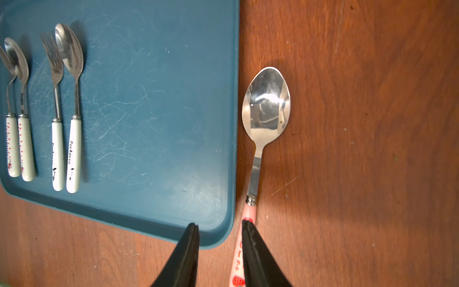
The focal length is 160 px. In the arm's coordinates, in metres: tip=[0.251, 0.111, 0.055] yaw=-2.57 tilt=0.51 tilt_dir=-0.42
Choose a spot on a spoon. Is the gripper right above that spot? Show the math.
Spoon: at (266, 99)
Where the gripper would land: (235, 208)
Gap right in the picture ≈ 0.022 m
Gap up in the picture ≈ 0.077 m
Picture right, in the arm's axes = (cos(yaw), sin(yaw)) = (cos(-2.57), sin(-2.57)) = (-0.841, -0.541)
Picture up, in the arm's axes = (-sin(yaw), cos(yaw)) = (0.541, -0.841)
Move = gap right × picture right + gap up × picture up = 0.022 × (-0.841, -0.541) + 0.077 × (0.541, -0.841) = (0.023, -0.077) m
Goal = tip + move = (0.251, 0.111) + (0.023, -0.077) = (0.274, 0.034) m
Length of the move = √(0.023² + (-0.077)²) = 0.080 m
Lined up (within 0.02 m)? 0.080 ≥ 0.02, so no
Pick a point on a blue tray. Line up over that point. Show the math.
Blue tray: at (158, 82)
Where the gripper would land: (235, 208)
Gap right in the picture ≈ -0.077 m
Gap up in the picture ≈ 0.101 m
Picture right, in the arm's axes = (cos(yaw), sin(yaw)) = (cos(-2.57), sin(-2.57)) = (-0.841, -0.541)
Picture up, in the arm's axes = (-sin(yaw), cos(yaw)) = (0.541, -0.841)
Move = gap right × picture right + gap up × picture up = -0.077 × (-0.841, -0.541) + 0.101 × (0.541, -0.841) = (0.119, -0.043) m
Goal = tip + move = (0.251, 0.111) + (0.119, -0.043) = (0.370, 0.068) m
Length of the move = √(0.119² + (-0.043)²) = 0.127 m
Lined up before the move (within 0.02 m)? 0.127 ≥ 0.02, so no
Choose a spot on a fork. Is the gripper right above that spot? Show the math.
Fork: at (48, 42)
Where the gripper would land: (235, 208)
Gap right in the picture ≈ -0.238 m
Gap up in the picture ≈ 0.159 m
Picture right, in the arm's axes = (cos(yaw), sin(yaw)) = (cos(-2.57), sin(-2.57)) = (-0.841, -0.541)
Picture up, in the arm's axes = (-sin(yaw), cos(yaw)) = (0.541, -0.841)
Move = gap right × picture right + gap up × picture up = -0.238 × (-0.841, -0.541) + 0.159 × (0.541, -0.841) = (0.286, -0.005) m
Goal = tip + move = (0.251, 0.111) + (0.286, -0.005) = (0.537, 0.106) m
Length of the move = √(0.286² + (-0.005)²) = 0.286 m
Lined up (within 0.02 m)? 0.286 ≥ 0.02, so no
